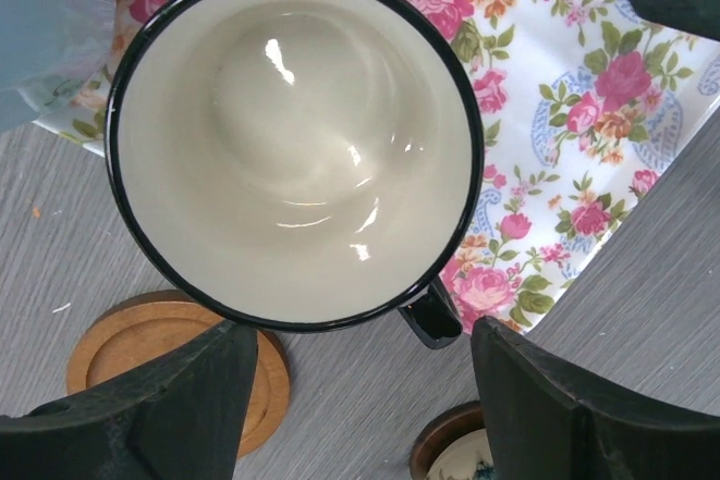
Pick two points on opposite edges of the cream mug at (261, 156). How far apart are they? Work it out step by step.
Real size: about 8.9 cm
Endpoints: (106, 140), (480, 180)
Size in pixels = sqrt((480 - 106)^2 + (180 - 140)^2) = 376 px
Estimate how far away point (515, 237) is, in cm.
23.7
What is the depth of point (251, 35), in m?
0.146
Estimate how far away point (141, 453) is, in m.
0.075
